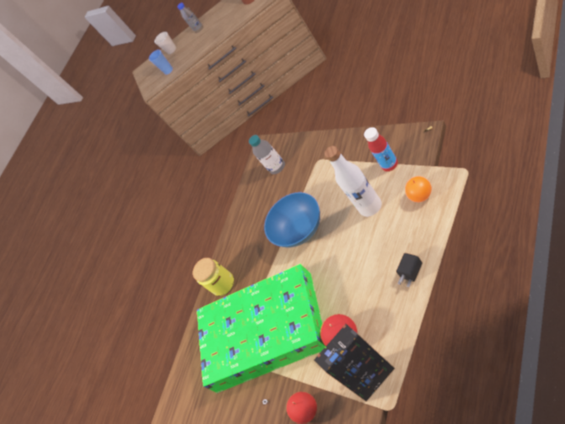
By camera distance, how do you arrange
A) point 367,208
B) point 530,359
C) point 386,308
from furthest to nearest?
point 367,208 → point 386,308 → point 530,359

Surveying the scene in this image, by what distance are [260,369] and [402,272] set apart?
38.6 centimetres

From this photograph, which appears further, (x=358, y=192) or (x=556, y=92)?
(x=358, y=192)

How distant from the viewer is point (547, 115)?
225.7 centimetres

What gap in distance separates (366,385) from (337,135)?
0.720 metres

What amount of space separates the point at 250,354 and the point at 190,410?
8.78 inches

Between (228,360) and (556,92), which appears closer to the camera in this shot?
(556,92)

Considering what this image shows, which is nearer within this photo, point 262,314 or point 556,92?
point 556,92

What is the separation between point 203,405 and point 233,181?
1.654 meters

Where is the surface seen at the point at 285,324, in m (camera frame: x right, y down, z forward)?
(0.007, 0.251, 1.325)

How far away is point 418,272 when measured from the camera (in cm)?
128.5

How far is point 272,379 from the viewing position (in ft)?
4.384

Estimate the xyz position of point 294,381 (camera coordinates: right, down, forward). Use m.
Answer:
(0.027, 0.374, 1.307)

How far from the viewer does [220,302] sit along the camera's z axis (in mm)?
1449

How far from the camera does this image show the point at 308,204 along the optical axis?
152.0cm

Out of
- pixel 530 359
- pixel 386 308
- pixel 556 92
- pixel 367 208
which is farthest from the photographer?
pixel 367 208

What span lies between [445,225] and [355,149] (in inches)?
14.25

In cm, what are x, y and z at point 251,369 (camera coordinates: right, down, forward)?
(-6.9, 35.2, 132.3)

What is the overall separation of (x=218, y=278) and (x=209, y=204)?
4.824 feet

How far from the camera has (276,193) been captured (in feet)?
5.348

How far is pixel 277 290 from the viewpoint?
138.4cm

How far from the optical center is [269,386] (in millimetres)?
1331

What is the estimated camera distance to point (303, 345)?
1.275 meters
